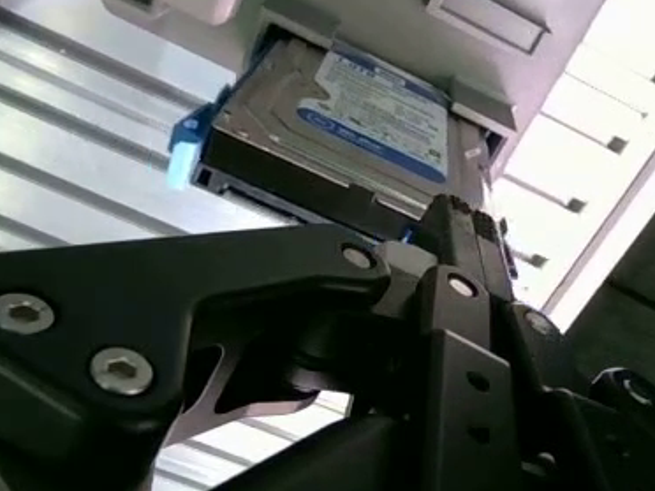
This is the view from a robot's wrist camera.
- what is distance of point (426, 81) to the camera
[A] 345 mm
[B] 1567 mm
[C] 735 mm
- A
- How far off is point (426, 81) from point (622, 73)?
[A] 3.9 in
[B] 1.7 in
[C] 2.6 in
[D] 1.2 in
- A
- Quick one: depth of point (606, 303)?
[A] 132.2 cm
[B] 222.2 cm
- A
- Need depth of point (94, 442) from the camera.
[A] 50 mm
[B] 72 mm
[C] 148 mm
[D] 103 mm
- B
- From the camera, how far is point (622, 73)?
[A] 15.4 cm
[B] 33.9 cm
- B
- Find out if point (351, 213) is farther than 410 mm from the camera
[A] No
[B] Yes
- A
